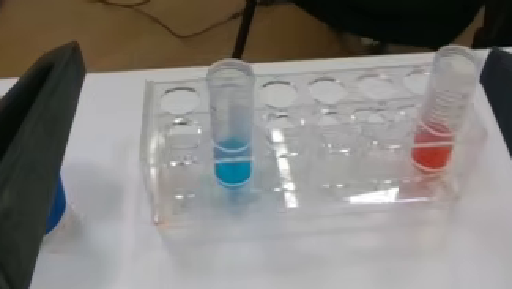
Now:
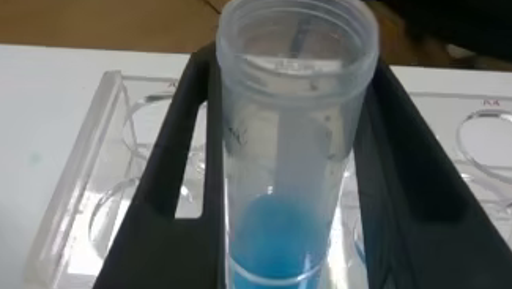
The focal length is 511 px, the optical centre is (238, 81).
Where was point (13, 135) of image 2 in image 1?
[83, 125]
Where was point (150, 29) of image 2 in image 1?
[108, 49]
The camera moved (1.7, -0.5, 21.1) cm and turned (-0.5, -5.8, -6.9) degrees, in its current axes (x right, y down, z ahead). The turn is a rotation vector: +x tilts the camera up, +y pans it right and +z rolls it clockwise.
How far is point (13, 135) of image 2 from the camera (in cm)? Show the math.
Match in image 1: (83, 125)
Lens distortion: small
With the camera's turn undone = (83, 125) rotated by (0.5, 5.8, 6.9) degrees = (134, 104)
Shift in x = 134 − 13 = 121 px
Pixels from centre = 134 − 238 = -104 px
Depth = (focal length × move right − pixels from centre × move ahead) / shift = (511 × 1.7 − (-104) × 21.1) / 121 = (868.7 − (-2194.4)) / 121 = 3063.1 / 121 = 25.3 cm
